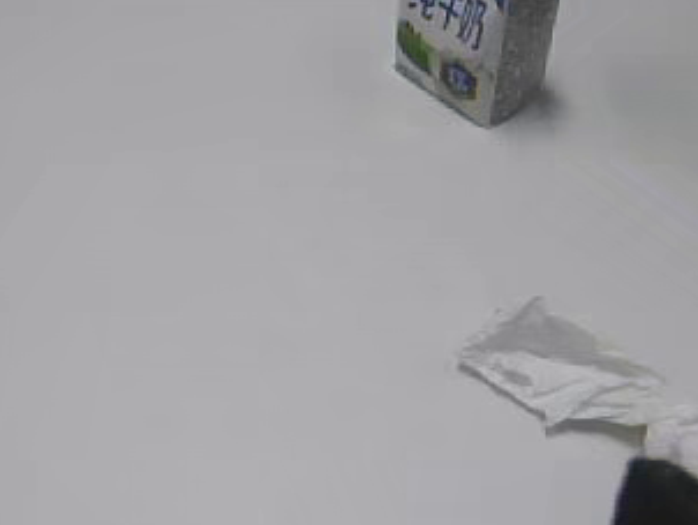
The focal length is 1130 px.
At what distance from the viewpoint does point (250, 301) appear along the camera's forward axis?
0.448 meters

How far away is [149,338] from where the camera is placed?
433mm

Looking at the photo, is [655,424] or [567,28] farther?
[567,28]

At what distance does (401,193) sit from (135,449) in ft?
0.545

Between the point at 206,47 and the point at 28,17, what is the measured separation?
94 mm

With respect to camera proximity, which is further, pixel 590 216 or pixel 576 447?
pixel 590 216

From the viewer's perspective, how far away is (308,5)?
579 mm

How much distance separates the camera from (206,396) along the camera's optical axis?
0.416 metres

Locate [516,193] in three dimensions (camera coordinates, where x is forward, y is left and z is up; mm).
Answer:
(497, -72, 30)

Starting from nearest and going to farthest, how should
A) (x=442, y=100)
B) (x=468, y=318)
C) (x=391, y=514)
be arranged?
(x=391, y=514), (x=468, y=318), (x=442, y=100)

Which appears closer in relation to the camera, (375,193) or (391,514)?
(391,514)

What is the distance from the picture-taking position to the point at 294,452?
15.88 inches

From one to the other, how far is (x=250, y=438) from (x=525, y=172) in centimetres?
18.2

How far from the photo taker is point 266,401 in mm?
417

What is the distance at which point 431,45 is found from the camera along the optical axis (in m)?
0.526

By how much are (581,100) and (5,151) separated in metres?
0.266

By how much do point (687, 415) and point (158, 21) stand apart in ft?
1.028

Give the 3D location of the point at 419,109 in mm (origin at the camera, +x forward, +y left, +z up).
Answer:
(530, -33, 71)

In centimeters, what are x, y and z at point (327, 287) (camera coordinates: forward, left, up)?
(45.5, 0.9, -1.0)

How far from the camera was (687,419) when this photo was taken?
41.9 cm

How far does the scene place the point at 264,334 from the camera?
0.437 metres

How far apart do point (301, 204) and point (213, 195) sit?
0.038 meters

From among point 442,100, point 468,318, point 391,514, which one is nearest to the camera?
point 391,514
